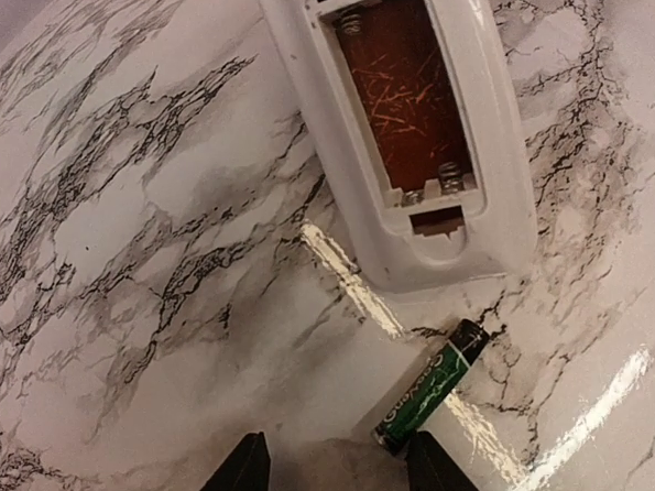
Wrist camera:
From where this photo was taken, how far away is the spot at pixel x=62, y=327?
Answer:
roughly 128 mm
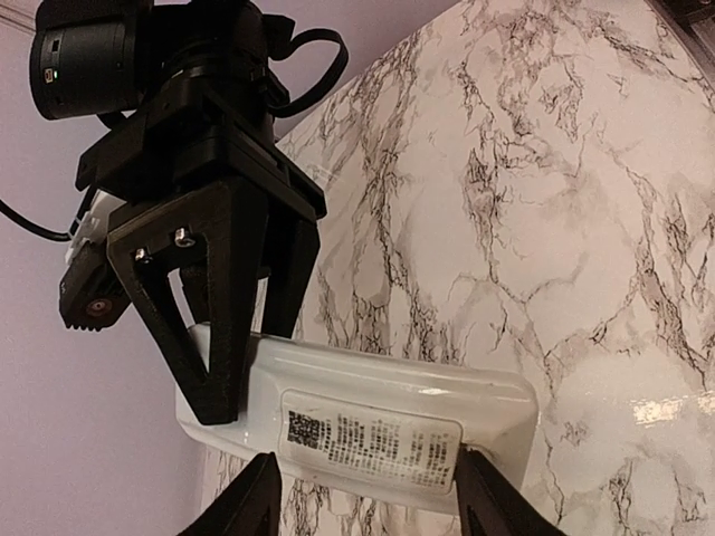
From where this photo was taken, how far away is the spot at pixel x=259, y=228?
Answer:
roughly 116 mm
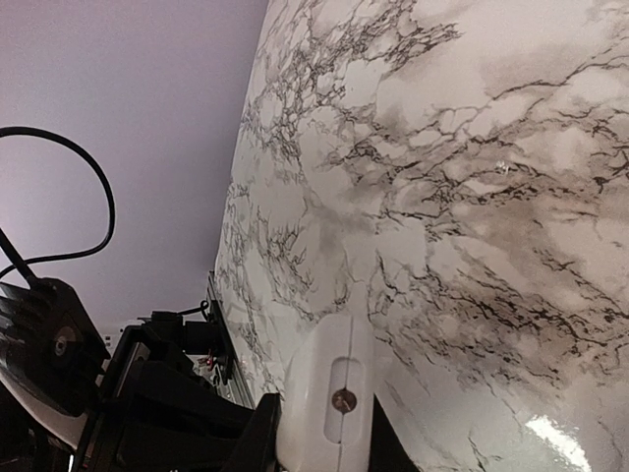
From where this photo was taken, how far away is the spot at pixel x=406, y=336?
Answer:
roughly 166 mm
